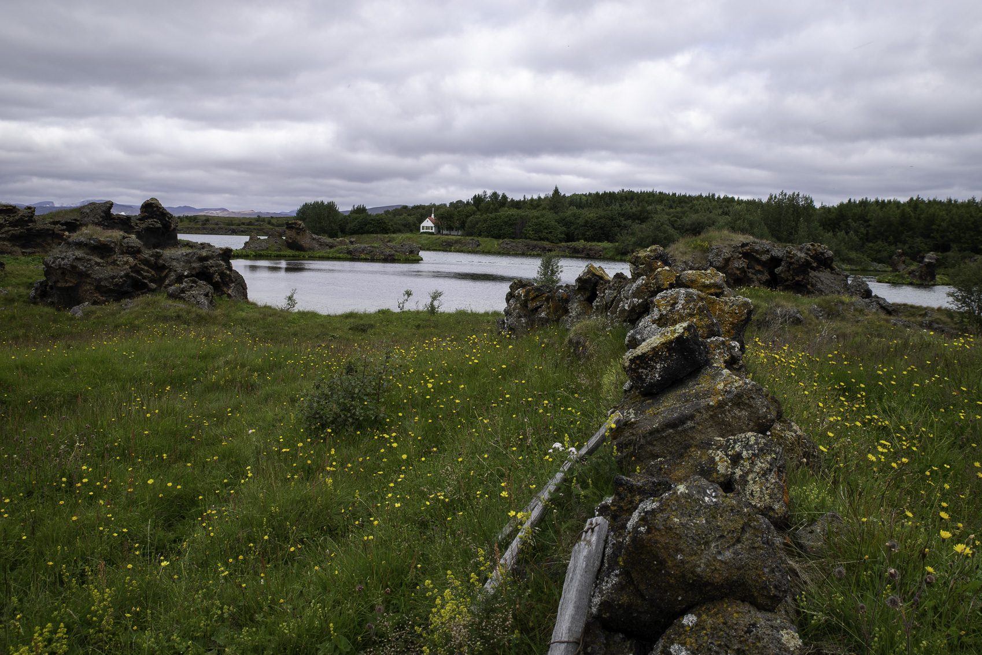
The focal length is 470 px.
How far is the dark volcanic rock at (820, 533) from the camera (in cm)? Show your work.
Opposite edges: (799, 547), (843, 521)
Physical size ≈ 31.6 cm
Size in pixels = sqrt((843 - 799)^2 + (547 - 521)^2) = 51 px
Distance = focal length * physical size / size in pixels = 470 * 31.6 / 51 = 291.2 cm
